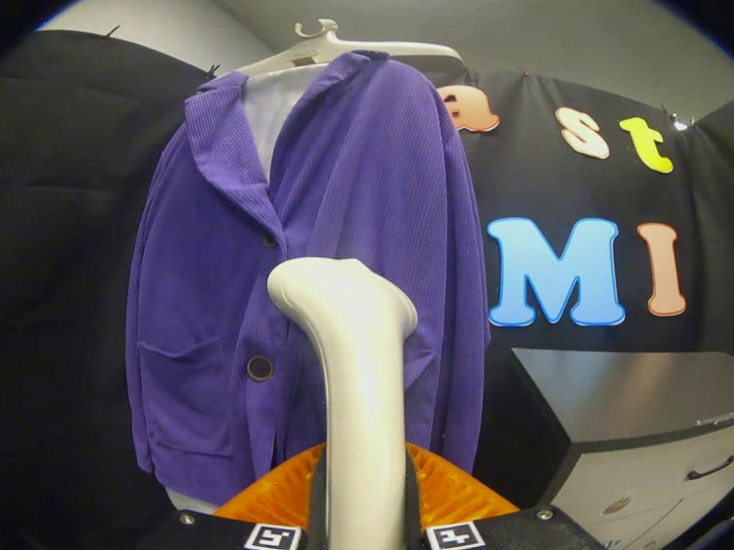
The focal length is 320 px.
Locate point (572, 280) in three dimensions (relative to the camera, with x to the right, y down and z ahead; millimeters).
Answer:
(504, 2, 681)

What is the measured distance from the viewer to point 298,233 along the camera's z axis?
0.840 feet

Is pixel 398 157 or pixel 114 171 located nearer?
pixel 398 157

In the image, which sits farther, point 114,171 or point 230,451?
point 114,171

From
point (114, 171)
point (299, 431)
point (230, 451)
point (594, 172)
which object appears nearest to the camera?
point (299, 431)

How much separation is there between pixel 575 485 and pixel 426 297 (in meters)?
0.237

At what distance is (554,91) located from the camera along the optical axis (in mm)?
796

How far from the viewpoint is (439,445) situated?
24.8 centimetres

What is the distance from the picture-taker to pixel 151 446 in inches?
10.59

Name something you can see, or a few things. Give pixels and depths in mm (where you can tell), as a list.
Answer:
- purple corduroy jacket [353, 189]: 261 mm
- white garment steamer [361, 402]: 108 mm
- white hanger [333, 45]
- cabinet [649, 432]

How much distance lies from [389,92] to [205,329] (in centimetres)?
31.7

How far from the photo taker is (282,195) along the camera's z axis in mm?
272

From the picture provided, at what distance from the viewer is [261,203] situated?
0.824 ft

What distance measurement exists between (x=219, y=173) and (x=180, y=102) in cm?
100.6

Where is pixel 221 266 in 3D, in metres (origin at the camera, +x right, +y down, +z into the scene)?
(-0.132, -0.011, 0.274)

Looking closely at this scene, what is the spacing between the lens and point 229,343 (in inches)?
10.13

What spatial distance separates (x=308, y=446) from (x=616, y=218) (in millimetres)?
917

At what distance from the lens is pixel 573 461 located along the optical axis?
0.178 metres
